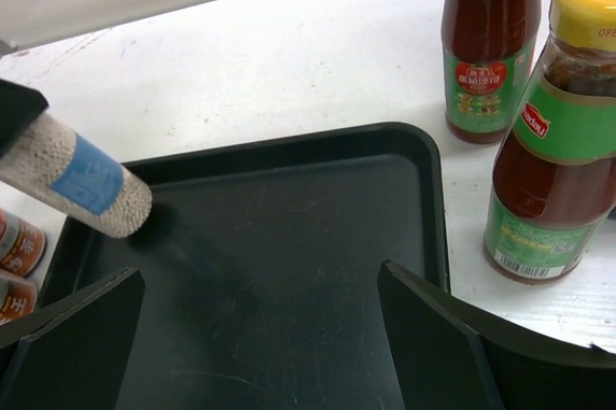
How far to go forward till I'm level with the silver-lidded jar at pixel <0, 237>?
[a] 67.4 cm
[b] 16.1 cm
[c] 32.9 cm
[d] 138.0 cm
[b] 16.1 cm
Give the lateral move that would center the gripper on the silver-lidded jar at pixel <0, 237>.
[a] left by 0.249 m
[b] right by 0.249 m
[a] left by 0.249 m
